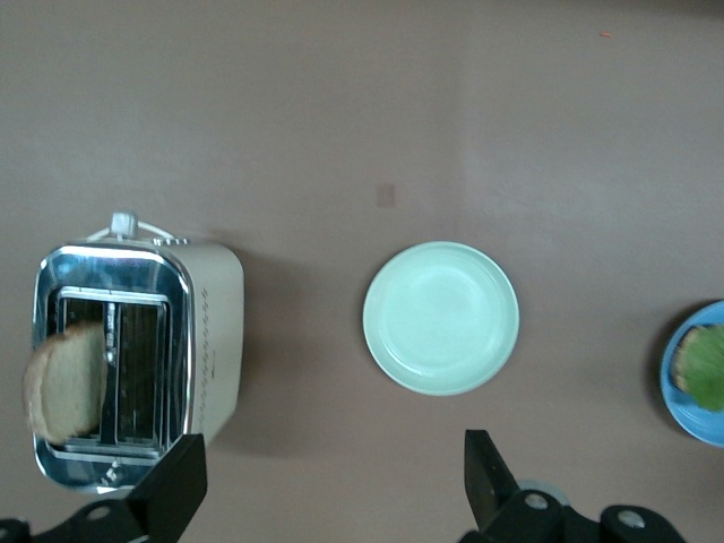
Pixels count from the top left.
(1) The distance from the gripper fingertips to the toaster is what (m)? Just the number.
Solution: 0.301
(2) For the next grasp on the mint-green plate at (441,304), shift left or shift right?
Solution: right
(3) To get my fingers lined up with the bread slice at (63,379), which way and how far do I move sideways (m)? Just the number. Count right as positive.
Solution: -0.263
